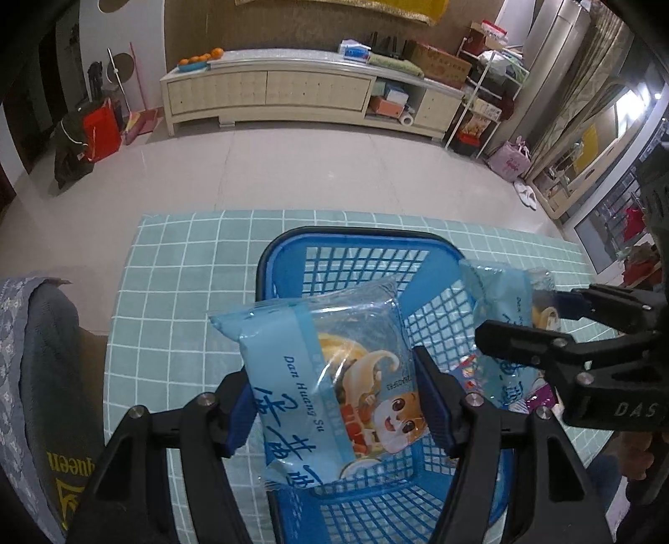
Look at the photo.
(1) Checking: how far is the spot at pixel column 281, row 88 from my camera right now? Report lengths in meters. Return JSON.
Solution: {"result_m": 0.980}
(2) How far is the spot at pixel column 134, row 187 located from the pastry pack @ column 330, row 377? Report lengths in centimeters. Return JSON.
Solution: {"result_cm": 126.7}
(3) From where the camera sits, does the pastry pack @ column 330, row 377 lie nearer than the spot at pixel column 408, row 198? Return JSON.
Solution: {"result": true}
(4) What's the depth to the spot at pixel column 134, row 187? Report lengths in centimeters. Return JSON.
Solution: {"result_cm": 83.3}
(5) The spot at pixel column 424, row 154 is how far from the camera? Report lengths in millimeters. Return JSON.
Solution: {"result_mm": 1309}
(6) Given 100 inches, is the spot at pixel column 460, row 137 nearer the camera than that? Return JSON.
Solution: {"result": true}
